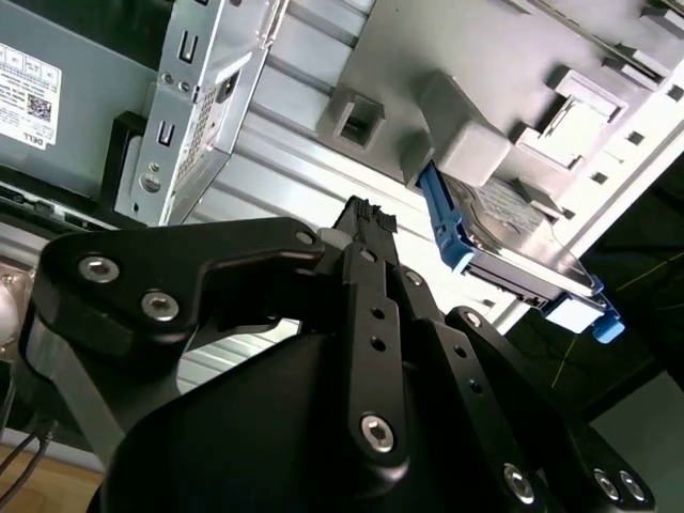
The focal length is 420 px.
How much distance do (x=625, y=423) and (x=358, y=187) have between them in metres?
1.861

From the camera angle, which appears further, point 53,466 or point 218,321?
point 53,466

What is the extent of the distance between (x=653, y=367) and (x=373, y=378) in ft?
6.511

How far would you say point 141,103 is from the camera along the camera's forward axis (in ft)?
0.621

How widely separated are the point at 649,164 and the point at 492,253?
0.233 m

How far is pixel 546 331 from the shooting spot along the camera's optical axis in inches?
60.22

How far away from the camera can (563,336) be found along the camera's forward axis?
153.7cm

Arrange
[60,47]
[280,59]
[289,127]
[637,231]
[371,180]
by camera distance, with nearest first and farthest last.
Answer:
[60,47] < [280,59] < [289,127] < [371,180] < [637,231]

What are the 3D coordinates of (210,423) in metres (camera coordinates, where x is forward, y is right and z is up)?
(0.062, -0.019, -0.025)

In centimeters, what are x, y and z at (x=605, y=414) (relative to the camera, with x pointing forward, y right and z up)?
(175.6, 111.3, -67.1)

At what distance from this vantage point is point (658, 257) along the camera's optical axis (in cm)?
134.8

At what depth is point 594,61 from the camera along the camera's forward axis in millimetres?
308

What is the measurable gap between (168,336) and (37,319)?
2.5cm

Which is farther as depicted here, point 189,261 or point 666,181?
point 666,181

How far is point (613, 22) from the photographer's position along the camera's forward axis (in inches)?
11.54

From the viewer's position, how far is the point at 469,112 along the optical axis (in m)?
0.212

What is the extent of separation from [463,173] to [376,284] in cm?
12.7

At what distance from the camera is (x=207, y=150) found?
0.330 m

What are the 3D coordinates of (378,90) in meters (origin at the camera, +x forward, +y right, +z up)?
(0.328, 0.030, 0.128)

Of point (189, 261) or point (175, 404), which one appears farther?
point (189, 261)

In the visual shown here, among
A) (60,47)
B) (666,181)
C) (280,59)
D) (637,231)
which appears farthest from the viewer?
(637,231)

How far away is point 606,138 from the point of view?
33.9 cm

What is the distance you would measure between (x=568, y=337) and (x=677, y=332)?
39.5 centimetres
